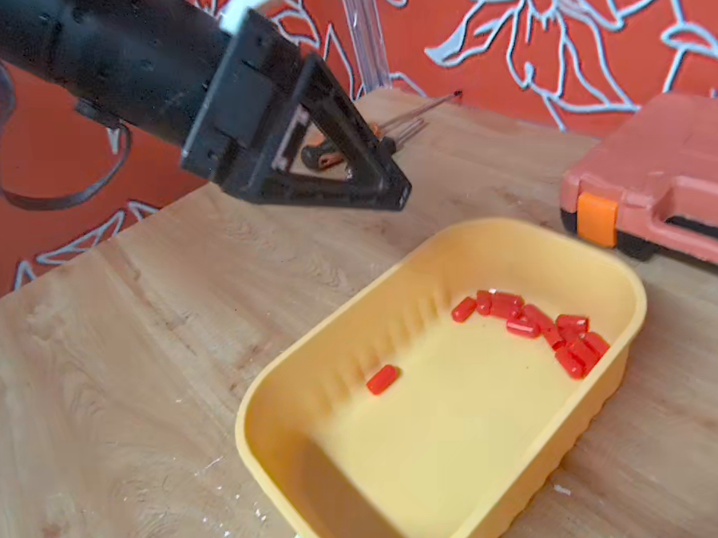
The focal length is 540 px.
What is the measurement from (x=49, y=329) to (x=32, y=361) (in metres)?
0.041

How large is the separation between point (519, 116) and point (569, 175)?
0.966ft

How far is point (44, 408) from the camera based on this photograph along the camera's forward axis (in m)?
0.487

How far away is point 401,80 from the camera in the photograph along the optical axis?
2.866 feet

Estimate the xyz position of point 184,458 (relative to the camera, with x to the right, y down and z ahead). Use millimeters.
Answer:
(-122, 127, 402)

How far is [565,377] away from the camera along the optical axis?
35.7 cm

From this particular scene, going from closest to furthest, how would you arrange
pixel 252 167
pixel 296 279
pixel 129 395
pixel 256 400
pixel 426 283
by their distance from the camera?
pixel 252 167, pixel 256 400, pixel 426 283, pixel 129 395, pixel 296 279

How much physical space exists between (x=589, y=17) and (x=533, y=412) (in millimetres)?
442

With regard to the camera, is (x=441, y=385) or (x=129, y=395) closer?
(x=441, y=385)

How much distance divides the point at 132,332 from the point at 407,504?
13.01 inches

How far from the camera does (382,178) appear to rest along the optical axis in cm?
27.5

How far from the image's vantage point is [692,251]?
36.7cm

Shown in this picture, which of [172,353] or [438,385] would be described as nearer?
[438,385]

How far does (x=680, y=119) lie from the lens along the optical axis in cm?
47.3

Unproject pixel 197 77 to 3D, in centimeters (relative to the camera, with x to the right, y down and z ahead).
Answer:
(-6.5, -7.4, 23.4)

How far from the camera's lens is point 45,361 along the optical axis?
53.7cm

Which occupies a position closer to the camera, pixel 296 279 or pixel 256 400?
pixel 256 400

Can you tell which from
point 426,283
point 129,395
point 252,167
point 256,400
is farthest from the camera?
point 129,395

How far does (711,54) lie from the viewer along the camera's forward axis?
489mm

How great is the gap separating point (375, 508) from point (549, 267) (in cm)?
19.9

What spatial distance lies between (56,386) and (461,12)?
0.614m

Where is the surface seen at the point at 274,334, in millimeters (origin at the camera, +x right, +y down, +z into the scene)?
(-70, 53, 479)

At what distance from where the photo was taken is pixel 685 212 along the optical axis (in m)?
0.402
